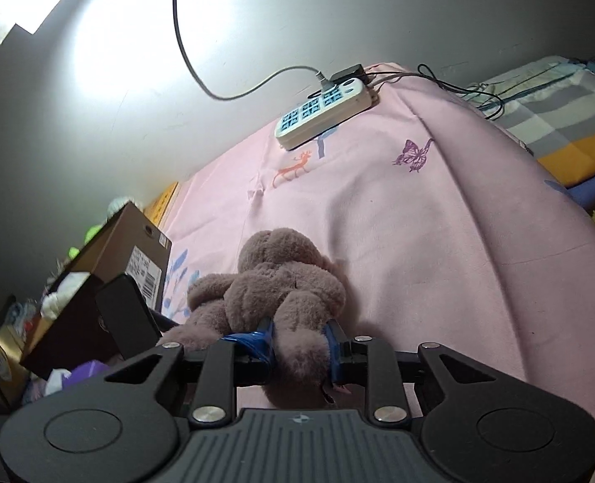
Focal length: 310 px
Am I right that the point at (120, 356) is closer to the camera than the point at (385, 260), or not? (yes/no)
no
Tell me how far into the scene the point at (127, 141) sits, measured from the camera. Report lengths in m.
0.668
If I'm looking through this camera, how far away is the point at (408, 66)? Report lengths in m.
0.581
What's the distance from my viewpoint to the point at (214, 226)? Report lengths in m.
0.467
